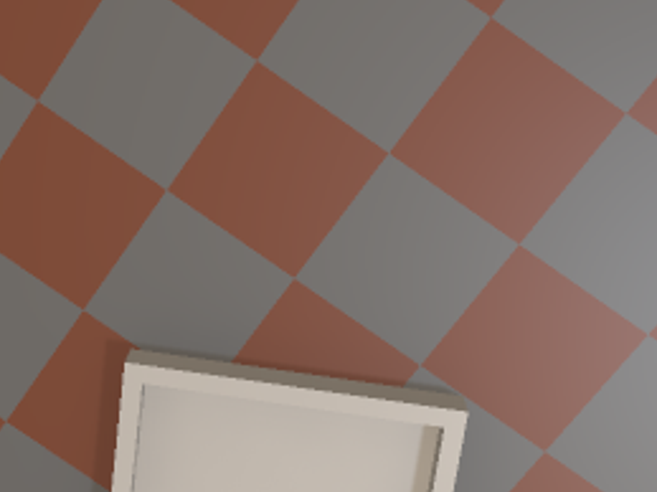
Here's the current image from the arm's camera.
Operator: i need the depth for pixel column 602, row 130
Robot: The depth is 34.3 centimetres.
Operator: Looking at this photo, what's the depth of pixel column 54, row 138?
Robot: I'd estimate 34.3 centimetres.
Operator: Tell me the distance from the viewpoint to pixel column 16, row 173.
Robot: About 34.5 centimetres.
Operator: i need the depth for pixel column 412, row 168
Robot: Somewhere near 34.6 centimetres.
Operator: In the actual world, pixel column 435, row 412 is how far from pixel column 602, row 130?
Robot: About 8.9 centimetres, straight-line.
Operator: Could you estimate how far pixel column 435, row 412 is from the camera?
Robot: Roughly 35.1 centimetres from the viewpoint.
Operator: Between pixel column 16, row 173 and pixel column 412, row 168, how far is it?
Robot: Straight line: 11.3 centimetres.
